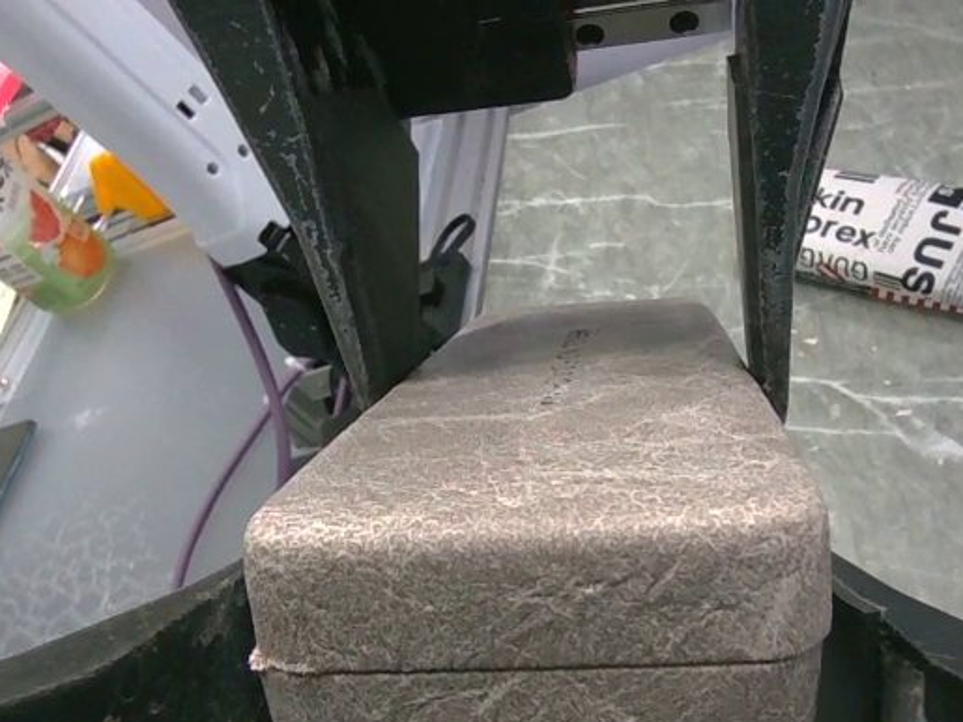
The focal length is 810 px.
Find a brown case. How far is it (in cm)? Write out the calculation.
Position in the image: (541, 552)
Edges: (248, 553), (827, 533)
Size in the image = √((827 − 248)² + (553 − 533)²) = 579 px
Physical size ≈ 6.4 cm
Distance = focal length × physical size / size in the image = 810 × 6.4 / 579 = 9.0 cm
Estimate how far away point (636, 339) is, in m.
0.164
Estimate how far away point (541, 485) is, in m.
0.095
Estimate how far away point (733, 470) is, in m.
0.095
